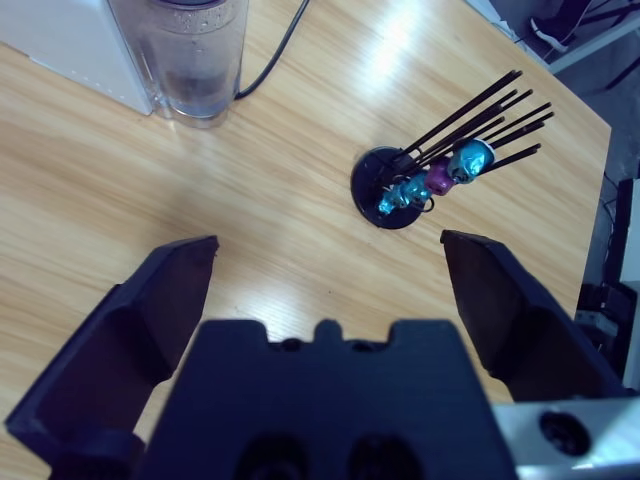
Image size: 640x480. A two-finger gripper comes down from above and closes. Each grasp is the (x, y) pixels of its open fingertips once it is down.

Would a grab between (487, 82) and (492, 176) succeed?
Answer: Yes

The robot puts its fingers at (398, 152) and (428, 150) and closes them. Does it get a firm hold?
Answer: No

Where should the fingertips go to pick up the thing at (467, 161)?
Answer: [[466, 83], [511, 176]]

